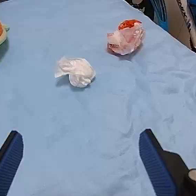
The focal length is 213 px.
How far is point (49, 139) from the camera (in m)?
0.32
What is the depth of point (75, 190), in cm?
26.7
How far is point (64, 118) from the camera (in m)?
0.34
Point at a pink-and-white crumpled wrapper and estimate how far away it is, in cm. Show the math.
Location: (126, 37)
Opposite edges: (117, 28), (136, 50)
Size in pixels = sqrt((136 - 117)**2 + (50 - 28)**2) = 29 px
Actual size ~ 5.9 cm
Distance = focal length * actual size / size in pixels = 213 * 5.9 / 29 = 43.3 cm
